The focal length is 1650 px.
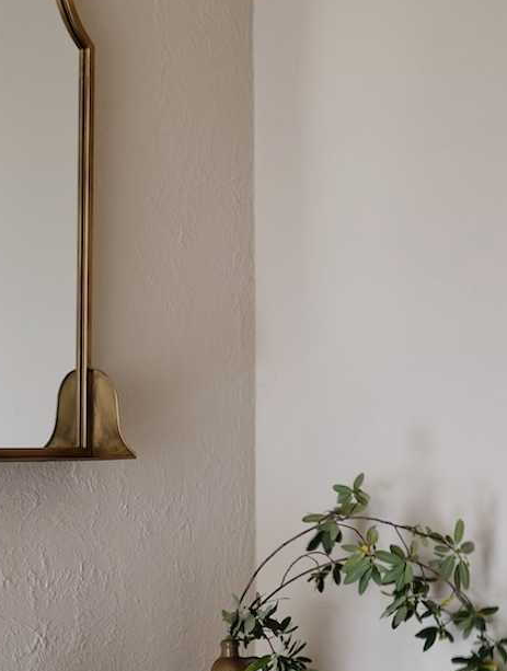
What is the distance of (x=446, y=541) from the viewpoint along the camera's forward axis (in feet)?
11.2

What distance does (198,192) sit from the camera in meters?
3.75

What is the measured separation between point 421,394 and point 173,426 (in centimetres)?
54

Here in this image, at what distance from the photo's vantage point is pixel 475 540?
3450 mm

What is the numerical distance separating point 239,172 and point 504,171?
26.2 inches

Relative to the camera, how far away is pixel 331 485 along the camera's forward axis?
3.71 metres

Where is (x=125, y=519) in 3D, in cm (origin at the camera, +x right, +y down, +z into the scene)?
(-27, 39, 352)

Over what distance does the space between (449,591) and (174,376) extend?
0.76m

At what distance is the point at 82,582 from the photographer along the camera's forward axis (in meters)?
3.40

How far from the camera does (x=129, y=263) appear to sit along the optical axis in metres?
3.56

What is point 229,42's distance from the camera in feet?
12.7

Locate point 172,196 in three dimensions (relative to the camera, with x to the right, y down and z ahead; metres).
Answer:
(-0.18, -0.30, 3.68)

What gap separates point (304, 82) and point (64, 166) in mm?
704

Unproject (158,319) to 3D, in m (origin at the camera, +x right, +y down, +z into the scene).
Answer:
(-0.21, -0.04, 3.61)

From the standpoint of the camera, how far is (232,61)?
3.86 metres

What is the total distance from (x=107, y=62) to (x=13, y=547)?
3.45 ft

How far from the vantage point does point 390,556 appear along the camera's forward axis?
11.1 ft

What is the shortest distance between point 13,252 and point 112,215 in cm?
34
